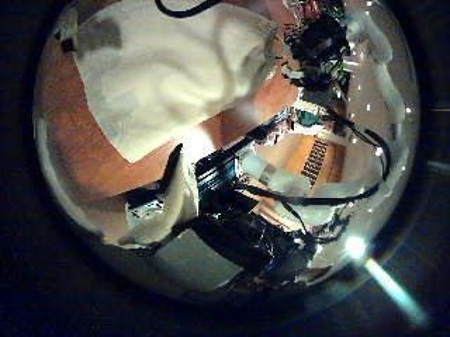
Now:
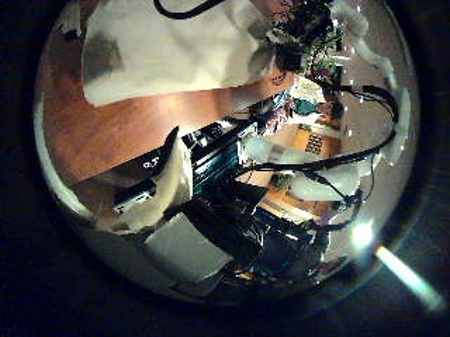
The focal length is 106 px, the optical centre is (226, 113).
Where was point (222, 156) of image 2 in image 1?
[219, 172]
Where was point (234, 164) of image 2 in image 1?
[231, 177]
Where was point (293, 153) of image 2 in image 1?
[283, 175]
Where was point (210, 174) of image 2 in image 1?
[207, 187]
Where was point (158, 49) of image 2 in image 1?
[158, 113]
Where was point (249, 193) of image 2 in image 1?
[241, 203]
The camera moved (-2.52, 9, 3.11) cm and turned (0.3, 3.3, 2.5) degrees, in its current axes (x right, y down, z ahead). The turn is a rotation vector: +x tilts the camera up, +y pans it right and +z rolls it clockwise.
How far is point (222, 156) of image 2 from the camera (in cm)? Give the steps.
Match in image 1: (219, 172)
Lens distortion: too large to triangulate
Depth: about 36.3 cm
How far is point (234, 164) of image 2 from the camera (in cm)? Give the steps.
Match in image 1: (231, 177)
Lens distortion: too large to triangulate
Depth: about 42.1 cm
